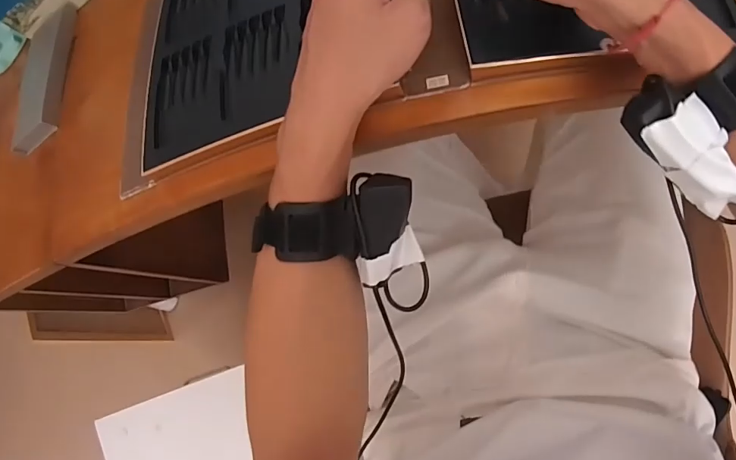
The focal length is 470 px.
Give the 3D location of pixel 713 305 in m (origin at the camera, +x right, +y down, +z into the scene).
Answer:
(0.397, 0.076, 0.427)

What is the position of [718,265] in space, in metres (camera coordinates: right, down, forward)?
(0.402, 0.027, 0.427)

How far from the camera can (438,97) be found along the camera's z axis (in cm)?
31.4

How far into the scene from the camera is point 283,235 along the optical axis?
27.0cm

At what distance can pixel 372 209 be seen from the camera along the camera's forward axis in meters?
0.279

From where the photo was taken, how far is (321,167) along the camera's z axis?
26.3 centimetres

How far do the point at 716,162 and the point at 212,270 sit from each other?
55.6cm

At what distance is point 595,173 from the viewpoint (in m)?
0.475

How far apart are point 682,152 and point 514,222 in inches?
13.73

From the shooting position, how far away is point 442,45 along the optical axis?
1.025 feet

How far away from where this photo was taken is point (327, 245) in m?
0.283

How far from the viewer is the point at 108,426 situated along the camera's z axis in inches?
23.73

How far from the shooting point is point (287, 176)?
0.872 feet

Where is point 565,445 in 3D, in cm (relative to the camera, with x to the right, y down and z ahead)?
(13.1, 14.5, 26.9)
